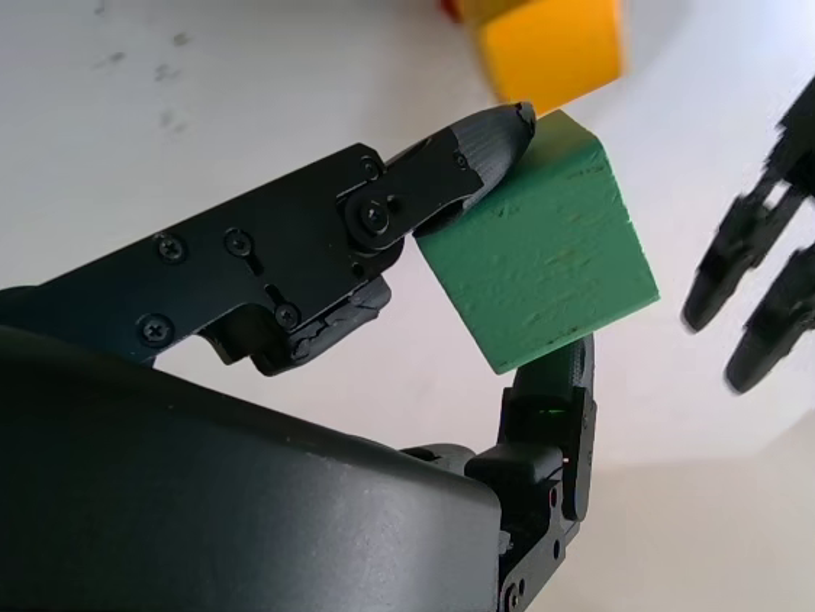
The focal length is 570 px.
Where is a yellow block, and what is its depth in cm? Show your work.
Position in the image: (551, 51)
Edges: (482, 57), (621, 57)
Size in pixels = 621 − 482 = 139 px
Physical size ≈ 5.3 cm
Depth = focal length × physical size / size in pixels = 570 × 5.3 / 139 = 21.7 cm
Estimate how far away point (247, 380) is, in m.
0.480
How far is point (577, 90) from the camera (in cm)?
22.0
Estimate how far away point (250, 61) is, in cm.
27.8
